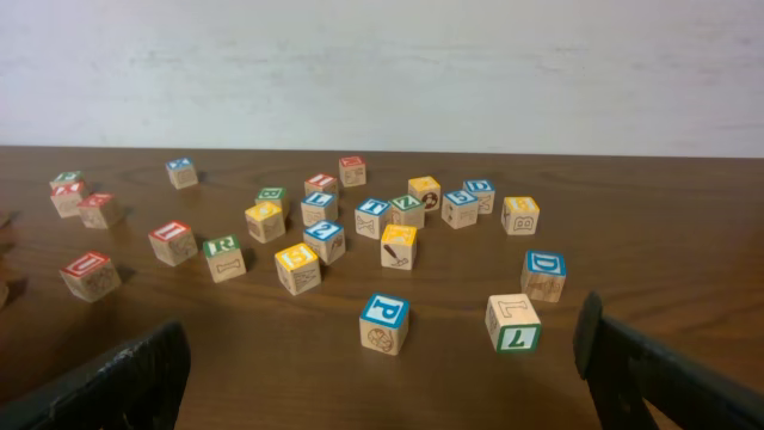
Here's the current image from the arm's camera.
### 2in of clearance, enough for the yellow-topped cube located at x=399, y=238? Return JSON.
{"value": true}

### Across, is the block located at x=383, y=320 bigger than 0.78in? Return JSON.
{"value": true}

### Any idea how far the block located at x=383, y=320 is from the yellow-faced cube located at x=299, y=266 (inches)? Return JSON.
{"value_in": 3.8}

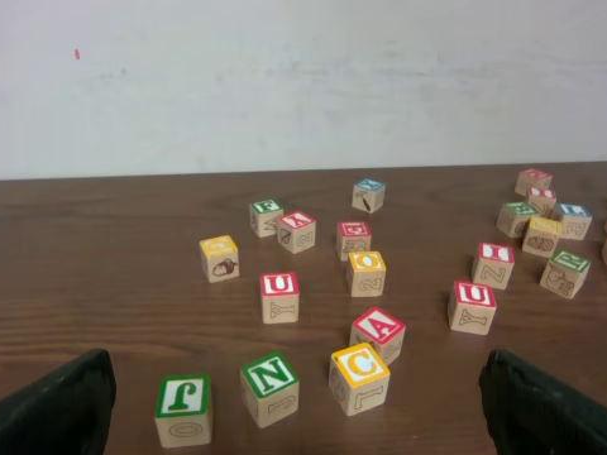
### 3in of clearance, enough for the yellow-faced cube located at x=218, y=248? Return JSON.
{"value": true}

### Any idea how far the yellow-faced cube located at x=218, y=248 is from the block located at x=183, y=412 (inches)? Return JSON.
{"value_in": 6.8}

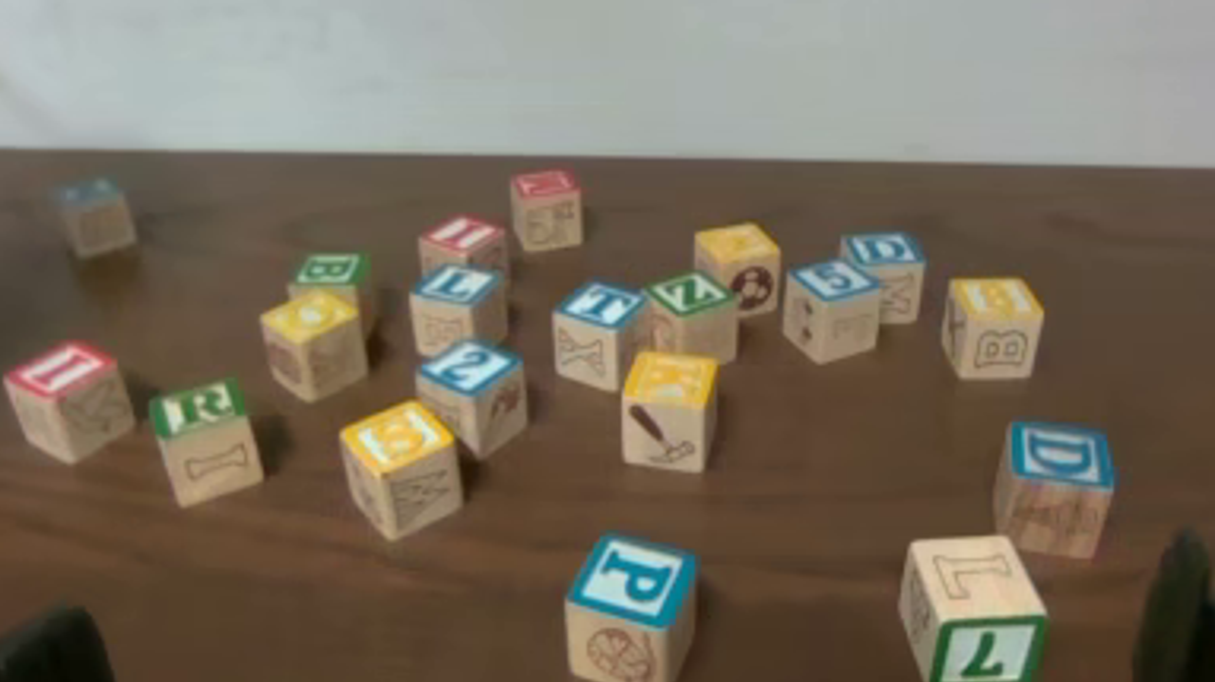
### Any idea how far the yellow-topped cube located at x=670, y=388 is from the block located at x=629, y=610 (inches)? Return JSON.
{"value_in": 4.1}

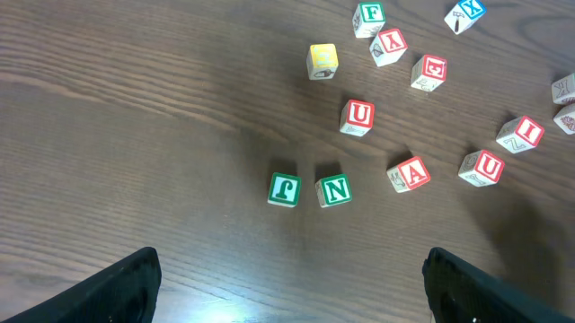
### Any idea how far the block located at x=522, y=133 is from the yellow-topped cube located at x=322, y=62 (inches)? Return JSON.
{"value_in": 10.0}

